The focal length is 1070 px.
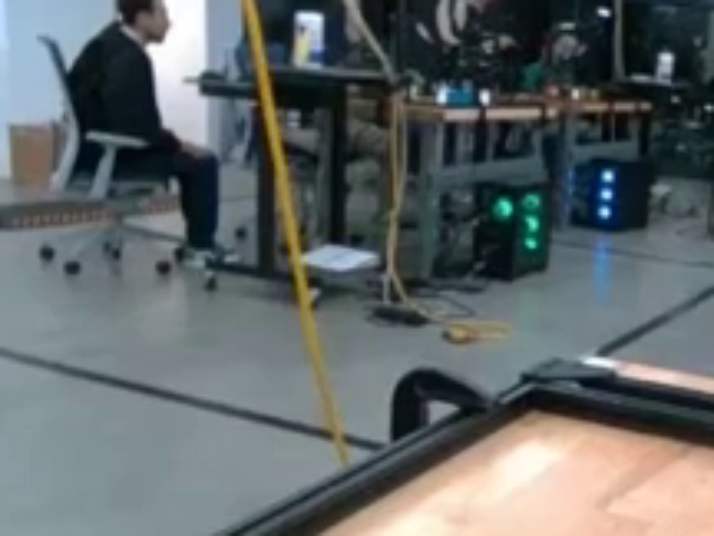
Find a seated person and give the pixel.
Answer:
(147, 104)

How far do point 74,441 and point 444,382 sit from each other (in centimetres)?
235.4

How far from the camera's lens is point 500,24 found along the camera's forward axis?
4.895 metres

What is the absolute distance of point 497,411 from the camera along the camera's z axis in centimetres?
78.6

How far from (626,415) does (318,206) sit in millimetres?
4161

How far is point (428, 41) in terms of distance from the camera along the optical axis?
467.7 cm

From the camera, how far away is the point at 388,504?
64.6 centimetres

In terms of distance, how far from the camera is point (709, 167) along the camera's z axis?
16.715ft

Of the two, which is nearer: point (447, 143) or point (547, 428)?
point (547, 428)

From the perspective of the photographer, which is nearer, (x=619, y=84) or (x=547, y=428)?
(x=547, y=428)

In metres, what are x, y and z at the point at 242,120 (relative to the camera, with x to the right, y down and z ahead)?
(-0.488, -0.664, 5.321)

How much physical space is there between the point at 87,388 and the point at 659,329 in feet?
6.230

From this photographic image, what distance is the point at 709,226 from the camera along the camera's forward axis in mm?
5148

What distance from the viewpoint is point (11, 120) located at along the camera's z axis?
5.967 metres

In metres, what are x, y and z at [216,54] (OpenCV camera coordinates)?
(-0.660, -1.057, 5.877)

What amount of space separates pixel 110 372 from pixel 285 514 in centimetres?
306.3

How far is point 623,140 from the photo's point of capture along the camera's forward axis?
528.6cm

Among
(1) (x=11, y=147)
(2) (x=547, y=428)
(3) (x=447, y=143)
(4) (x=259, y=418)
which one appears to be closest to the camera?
(2) (x=547, y=428)
